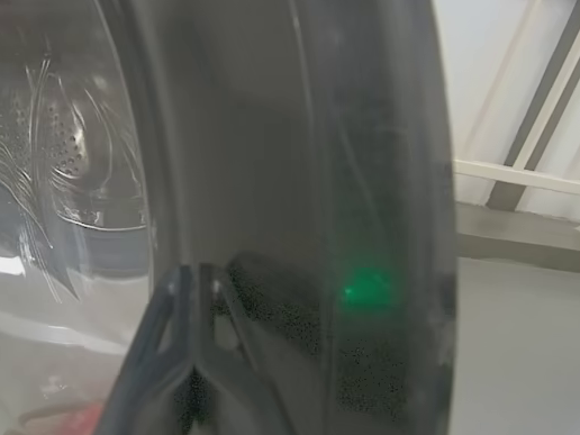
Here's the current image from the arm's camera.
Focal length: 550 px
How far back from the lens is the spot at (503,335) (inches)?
I'd estimate 52.3 in.
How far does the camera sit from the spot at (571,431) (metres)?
It's about 1.079 m away.
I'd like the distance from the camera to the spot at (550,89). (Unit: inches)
Its depth is about 67.2 in.
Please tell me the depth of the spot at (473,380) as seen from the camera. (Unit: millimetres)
Depth: 1126 mm.
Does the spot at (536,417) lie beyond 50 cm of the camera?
yes
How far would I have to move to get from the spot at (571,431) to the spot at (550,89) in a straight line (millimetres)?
I'd say 1013 mm.
